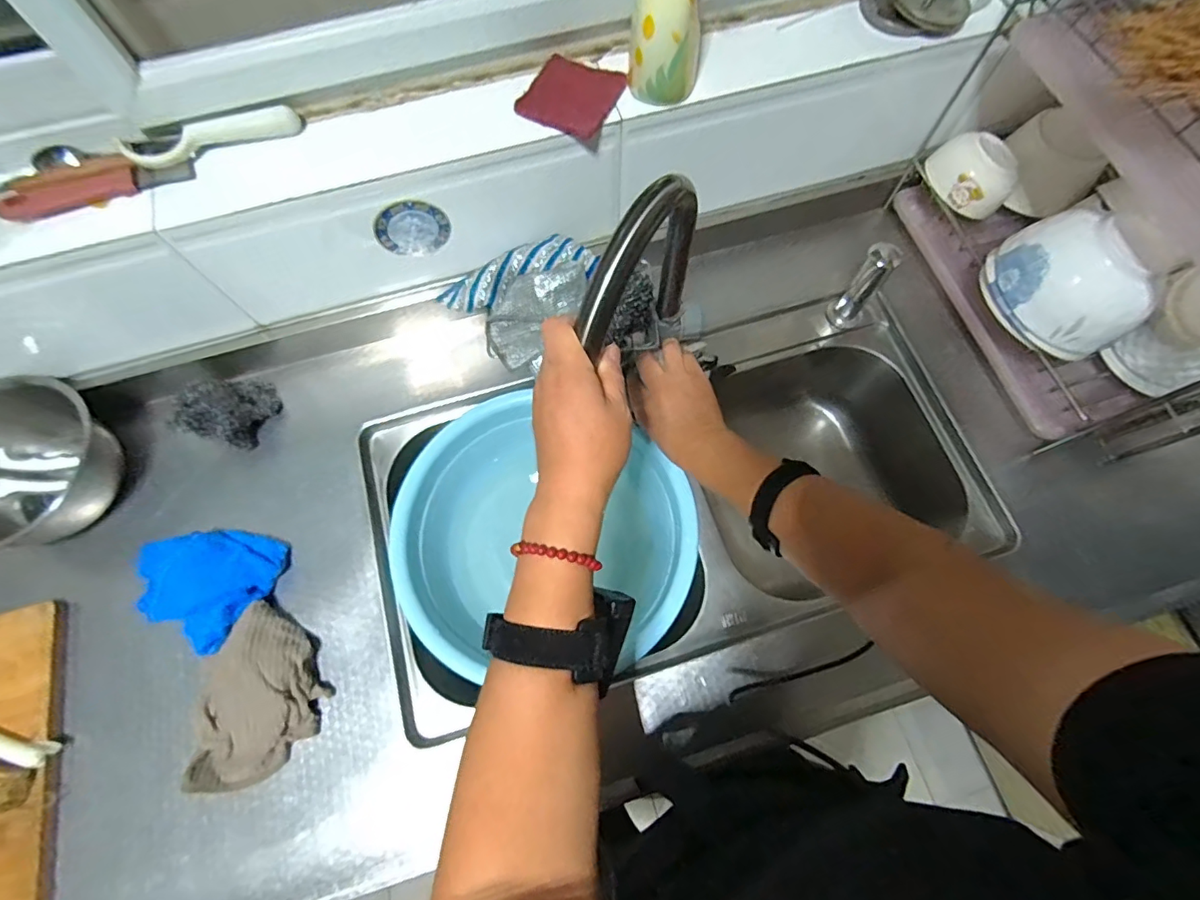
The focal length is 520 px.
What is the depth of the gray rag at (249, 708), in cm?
52.4
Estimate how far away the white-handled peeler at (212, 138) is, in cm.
49.7
